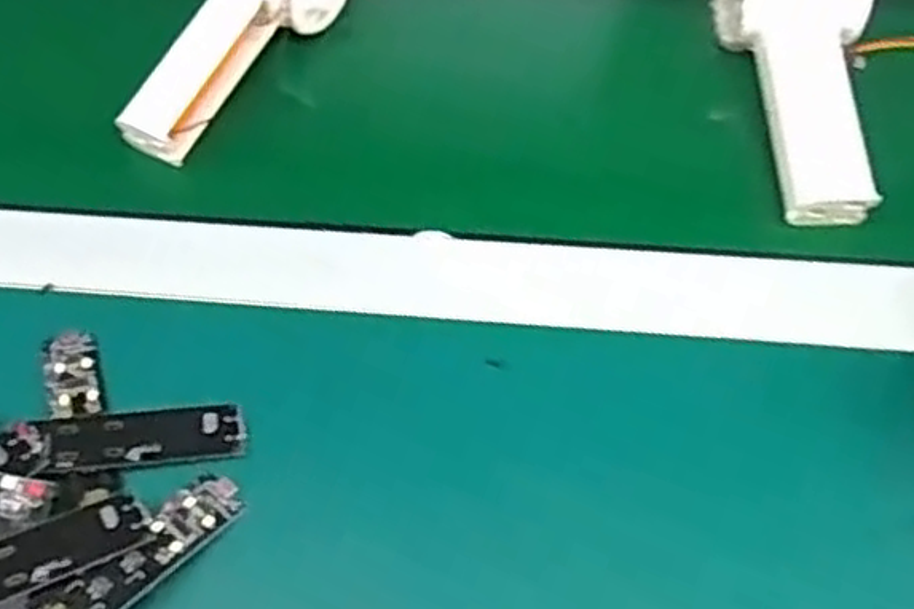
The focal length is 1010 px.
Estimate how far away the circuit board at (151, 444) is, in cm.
40.4
